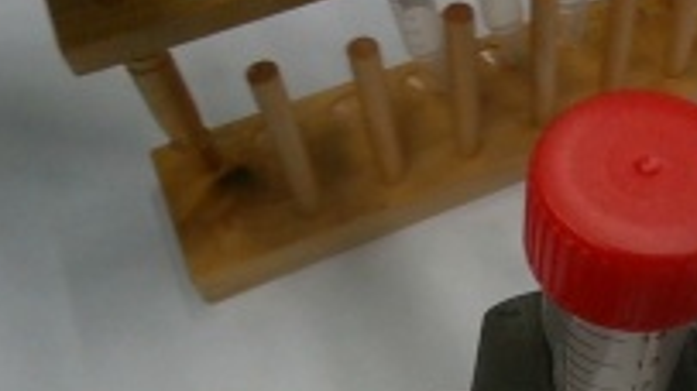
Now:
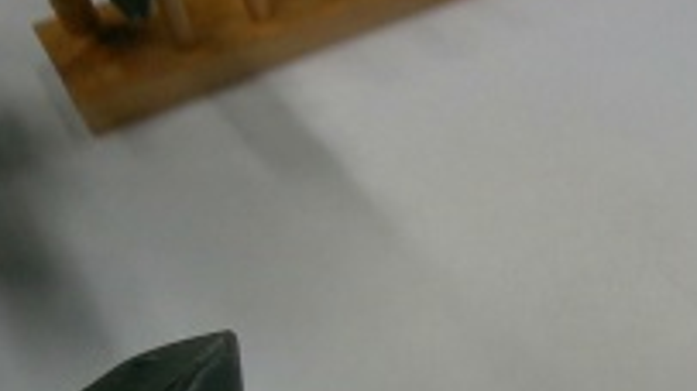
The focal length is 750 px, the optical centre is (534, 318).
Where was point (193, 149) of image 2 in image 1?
[311, 338]
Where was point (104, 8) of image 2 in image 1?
[223, 138]
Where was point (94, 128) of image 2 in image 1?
[208, 298]
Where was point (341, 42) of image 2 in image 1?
[475, 198]
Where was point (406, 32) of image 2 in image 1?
hidden
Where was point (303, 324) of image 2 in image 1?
out of view
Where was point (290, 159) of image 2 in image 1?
[412, 371]
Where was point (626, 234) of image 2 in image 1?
out of view
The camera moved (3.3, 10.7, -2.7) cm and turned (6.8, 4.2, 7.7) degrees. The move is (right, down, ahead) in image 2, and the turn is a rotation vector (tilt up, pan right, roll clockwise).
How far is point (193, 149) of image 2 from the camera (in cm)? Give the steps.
Match in image 1: (311, 338)
Lens distortion: small
Without the rotation = (311, 338) rotated by (-6.8, -4.2, -7.7) degrees = (258, 464)
Parallax in y = 464 − 149 = 315 px
Pixels from centre = 464 − 318 = 146 px
Depth = (focal length × move down − pixels from centre × move ahead) ÷ parallax = (750 × 10.7 − 146 × (-2.7)) ÷ 315 = (8025 − (-394.2)) ÷ 315 = 8419.2 ÷ 315 = 26.7 cm
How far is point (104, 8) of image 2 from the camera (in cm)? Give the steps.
Match in image 1: (223, 138)
Lens distortion: small
Without the rotation = (223, 138) rotated by (-6.8, -4.2, -7.7) degrees = (147, 272)
Parallax in y = 272 − 8 = 264 px
Pixels from centre = 272 − 318 = -46 px
Depth = (focal length × move down − pixels from centre × move ahead) ÷ parallax = (750 × 10.7 − (-46) × (-2.7)) ÷ 264 = (8025 − 124.2) ÷ 264 = 7900.8 ÷ 264 = 29.9 cm
